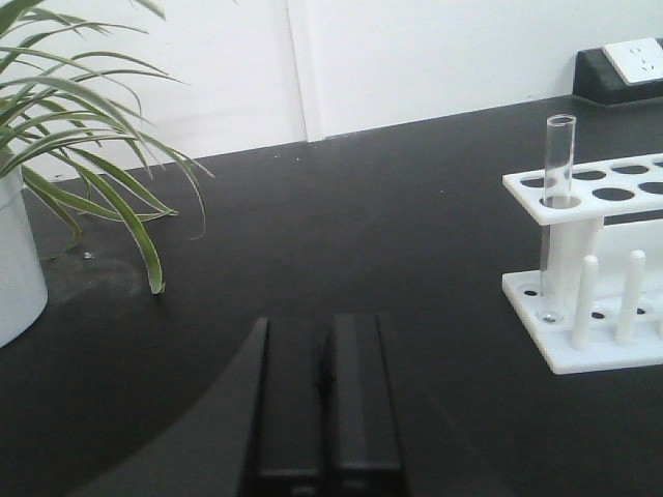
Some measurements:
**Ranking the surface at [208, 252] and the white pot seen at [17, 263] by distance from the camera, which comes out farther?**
surface at [208, 252]

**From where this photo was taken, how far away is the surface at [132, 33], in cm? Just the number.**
71.7

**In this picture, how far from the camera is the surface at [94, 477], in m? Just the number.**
0.297

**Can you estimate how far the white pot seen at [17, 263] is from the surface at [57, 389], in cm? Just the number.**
11.7

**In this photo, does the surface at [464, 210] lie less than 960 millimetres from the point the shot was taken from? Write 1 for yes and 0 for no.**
1

